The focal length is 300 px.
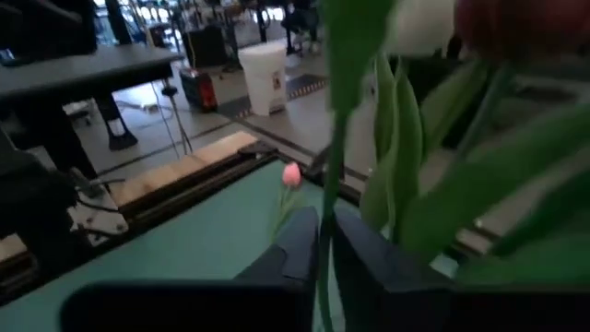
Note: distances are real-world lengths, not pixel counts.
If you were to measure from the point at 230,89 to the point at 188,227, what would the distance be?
3.44 metres

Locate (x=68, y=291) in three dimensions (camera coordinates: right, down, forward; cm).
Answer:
(-28.3, 15.4, 36.6)

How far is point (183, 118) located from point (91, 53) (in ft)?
9.68

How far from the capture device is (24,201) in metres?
0.33

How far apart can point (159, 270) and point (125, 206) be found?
161 mm

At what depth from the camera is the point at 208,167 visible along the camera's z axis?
0.58 metres

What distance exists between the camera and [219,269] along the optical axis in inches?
15.12

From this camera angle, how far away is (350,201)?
47.5cm

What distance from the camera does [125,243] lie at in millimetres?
429

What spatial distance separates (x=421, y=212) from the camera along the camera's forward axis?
12.3cm

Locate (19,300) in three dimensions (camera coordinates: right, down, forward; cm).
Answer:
(-33.7, 16.1, 36.1)

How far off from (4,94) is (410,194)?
91.1cm

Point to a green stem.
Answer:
(332,182)

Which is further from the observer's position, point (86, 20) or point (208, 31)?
point (208, 31)

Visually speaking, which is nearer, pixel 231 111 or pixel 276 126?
pixel 276 126

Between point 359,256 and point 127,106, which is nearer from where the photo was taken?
point 359,256

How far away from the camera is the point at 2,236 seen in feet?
1.14

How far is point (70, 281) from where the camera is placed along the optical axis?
1.243ft
